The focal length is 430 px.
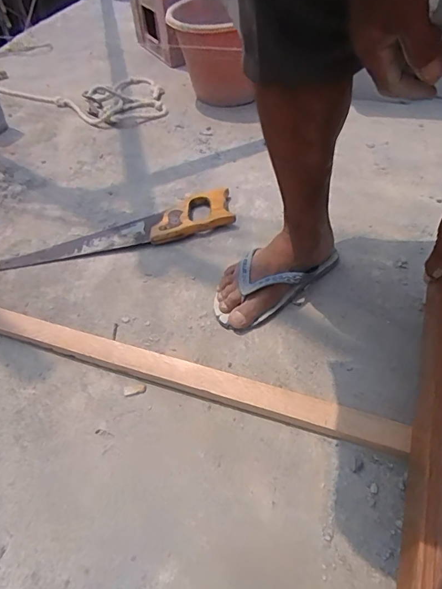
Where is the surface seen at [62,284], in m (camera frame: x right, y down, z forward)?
(-0.256, -0.016, 0.696)

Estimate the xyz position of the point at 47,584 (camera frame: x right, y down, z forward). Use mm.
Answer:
(-168, 282, 411)

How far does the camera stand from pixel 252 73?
0.469 m

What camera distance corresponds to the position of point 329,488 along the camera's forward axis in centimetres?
45.4

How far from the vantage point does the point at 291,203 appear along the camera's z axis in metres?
0.581

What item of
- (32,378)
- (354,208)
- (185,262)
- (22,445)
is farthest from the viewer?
(354,208)

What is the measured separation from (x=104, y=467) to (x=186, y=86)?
3.528 ft

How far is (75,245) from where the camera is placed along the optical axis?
750 mm

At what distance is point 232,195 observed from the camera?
0.834 meters

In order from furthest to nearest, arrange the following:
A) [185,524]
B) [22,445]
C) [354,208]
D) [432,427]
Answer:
[354,208] > [22,445] > [185,524] > [432,427]

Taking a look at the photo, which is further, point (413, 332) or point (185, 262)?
point (185, 262)

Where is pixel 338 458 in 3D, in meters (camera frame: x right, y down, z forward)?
(0.130, 0.183, 0.473)

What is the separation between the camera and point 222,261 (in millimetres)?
713

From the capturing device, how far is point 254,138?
3.244 ft

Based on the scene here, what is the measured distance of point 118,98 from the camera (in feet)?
3.804

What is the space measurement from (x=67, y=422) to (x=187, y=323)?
20.9 cm

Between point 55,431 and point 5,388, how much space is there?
106 mm

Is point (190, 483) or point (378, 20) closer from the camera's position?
point (378, 20)

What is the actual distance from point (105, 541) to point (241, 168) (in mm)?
717

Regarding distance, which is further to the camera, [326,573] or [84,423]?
[84,423]

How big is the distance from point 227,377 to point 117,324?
0.198 metres

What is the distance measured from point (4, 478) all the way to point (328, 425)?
0.374 metres

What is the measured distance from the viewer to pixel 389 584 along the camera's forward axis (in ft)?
1.286
